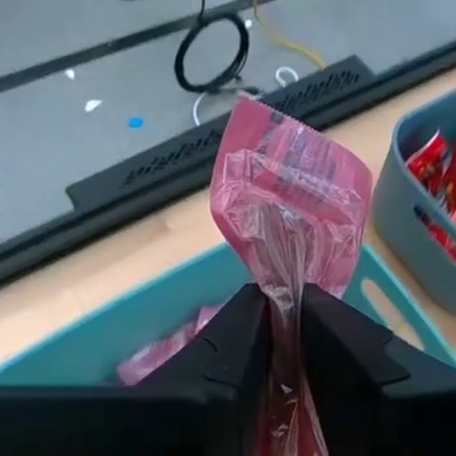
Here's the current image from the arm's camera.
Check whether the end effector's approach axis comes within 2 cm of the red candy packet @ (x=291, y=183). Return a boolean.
false

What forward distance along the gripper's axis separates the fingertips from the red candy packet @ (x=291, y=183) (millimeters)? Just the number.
8

